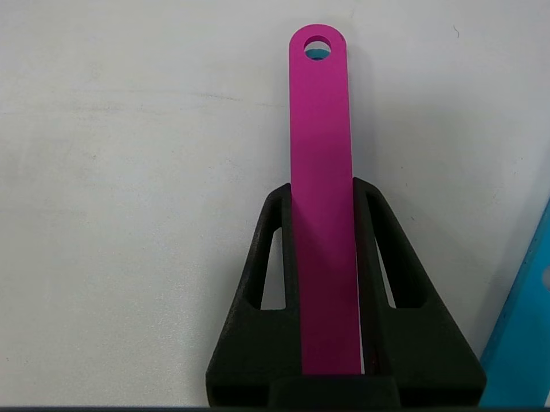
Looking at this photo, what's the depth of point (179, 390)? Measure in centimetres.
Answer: Around 12.4 cm.
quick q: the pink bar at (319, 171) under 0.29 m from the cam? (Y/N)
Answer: Y
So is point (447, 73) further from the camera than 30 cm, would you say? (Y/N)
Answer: N
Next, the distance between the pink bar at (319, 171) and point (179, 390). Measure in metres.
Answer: 0.086 m or so.
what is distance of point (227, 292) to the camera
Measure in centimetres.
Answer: Around 12.8 cm.
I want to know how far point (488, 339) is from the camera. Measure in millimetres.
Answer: 115 mm from the camera.
